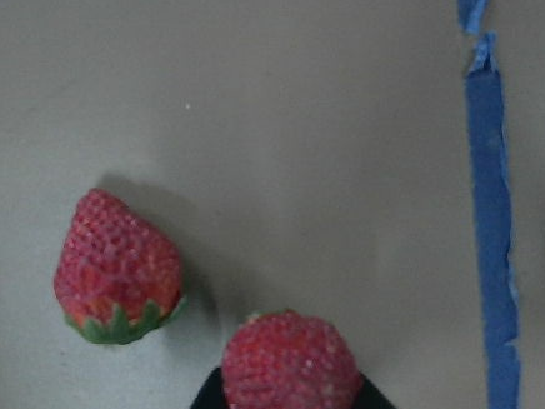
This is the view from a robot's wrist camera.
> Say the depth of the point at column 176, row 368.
16.3 cm
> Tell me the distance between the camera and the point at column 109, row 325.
13.5 cm
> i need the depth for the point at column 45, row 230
15.6 cm
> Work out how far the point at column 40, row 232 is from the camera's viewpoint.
15.6 cm
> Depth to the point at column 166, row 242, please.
14.4 cm
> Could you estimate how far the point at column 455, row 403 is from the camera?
16.6 cm
